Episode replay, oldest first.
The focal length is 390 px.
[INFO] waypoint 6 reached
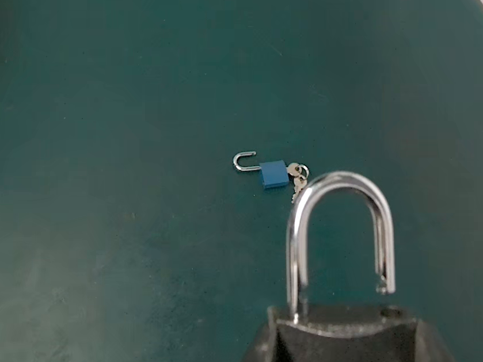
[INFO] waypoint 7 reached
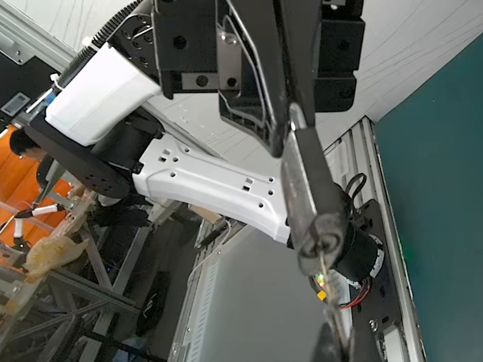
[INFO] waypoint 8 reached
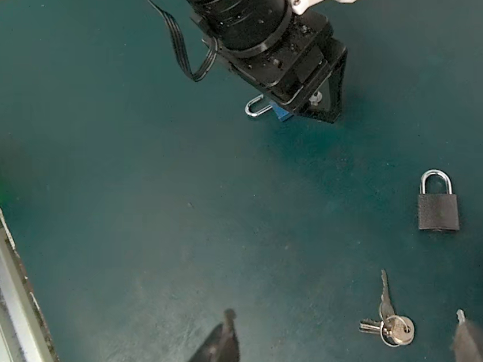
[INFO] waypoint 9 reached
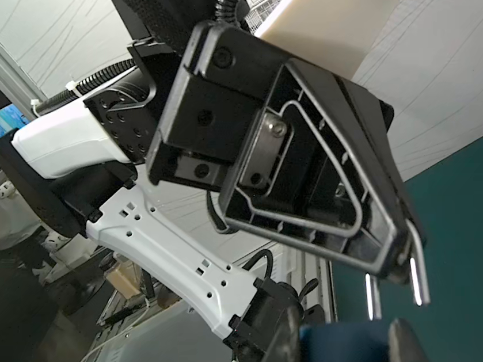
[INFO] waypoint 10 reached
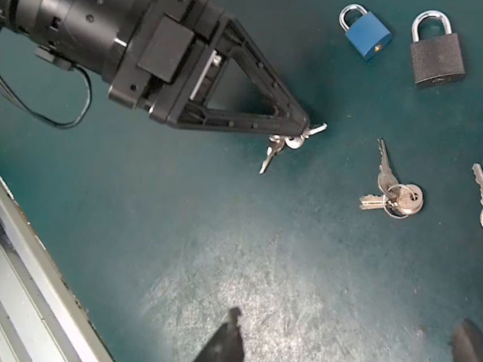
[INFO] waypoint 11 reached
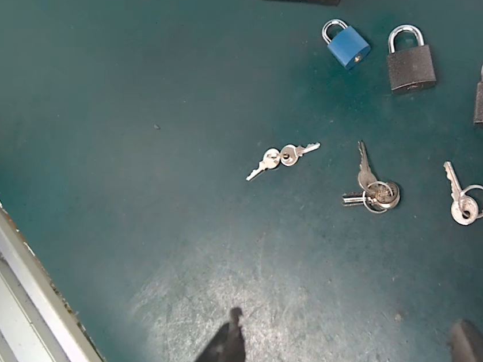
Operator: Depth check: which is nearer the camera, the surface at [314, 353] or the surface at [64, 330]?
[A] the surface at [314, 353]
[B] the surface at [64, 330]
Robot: A
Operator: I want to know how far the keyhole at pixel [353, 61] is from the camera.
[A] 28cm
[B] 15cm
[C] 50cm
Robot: A
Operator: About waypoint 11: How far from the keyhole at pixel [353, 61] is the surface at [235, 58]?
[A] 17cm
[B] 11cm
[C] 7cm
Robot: B
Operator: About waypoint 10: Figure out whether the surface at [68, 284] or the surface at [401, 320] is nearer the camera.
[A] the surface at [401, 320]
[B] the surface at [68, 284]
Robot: A
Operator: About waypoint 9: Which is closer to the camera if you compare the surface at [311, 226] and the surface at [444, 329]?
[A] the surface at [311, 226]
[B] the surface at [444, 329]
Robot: A
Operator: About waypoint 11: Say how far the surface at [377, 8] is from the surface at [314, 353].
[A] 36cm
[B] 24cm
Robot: B
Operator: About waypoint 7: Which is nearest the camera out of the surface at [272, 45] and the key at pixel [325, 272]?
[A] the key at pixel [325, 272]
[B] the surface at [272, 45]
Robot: A
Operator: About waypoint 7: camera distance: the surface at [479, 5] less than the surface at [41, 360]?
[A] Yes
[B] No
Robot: A
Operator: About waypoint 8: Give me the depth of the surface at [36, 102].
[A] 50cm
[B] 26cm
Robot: A
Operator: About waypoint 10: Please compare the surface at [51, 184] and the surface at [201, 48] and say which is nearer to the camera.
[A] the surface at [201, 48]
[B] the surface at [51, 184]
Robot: A
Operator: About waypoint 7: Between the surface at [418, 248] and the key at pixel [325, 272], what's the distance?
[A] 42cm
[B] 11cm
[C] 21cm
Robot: A
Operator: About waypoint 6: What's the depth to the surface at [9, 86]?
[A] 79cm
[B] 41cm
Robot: B
